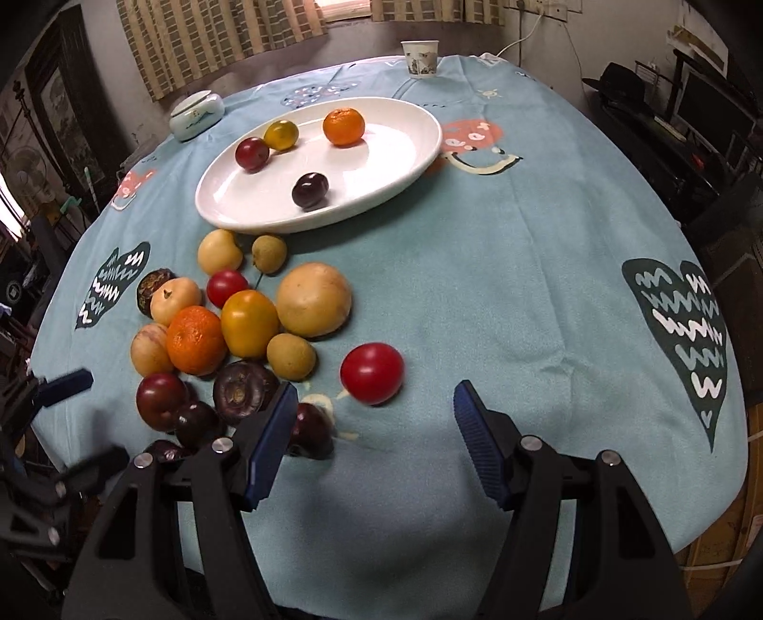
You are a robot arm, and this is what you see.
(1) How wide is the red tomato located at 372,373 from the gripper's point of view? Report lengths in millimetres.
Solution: 32 millimetres
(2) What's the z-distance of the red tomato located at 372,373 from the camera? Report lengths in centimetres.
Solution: 14 centimetres
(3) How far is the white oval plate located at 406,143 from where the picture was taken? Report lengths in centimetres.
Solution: 27 centimetres
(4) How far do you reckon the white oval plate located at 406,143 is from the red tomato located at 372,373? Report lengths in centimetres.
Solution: 24 centimetres
